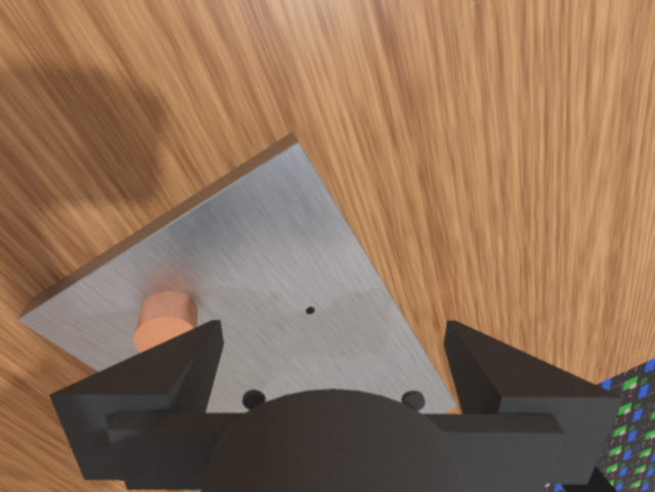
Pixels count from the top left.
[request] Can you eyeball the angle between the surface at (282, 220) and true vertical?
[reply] about 90 deg
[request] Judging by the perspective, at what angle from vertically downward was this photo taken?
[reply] about 34 deg
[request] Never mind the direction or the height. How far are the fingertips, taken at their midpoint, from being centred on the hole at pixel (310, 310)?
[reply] about 2.0 centimeters
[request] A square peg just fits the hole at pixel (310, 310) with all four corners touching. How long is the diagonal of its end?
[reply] about 0.5 centimeters
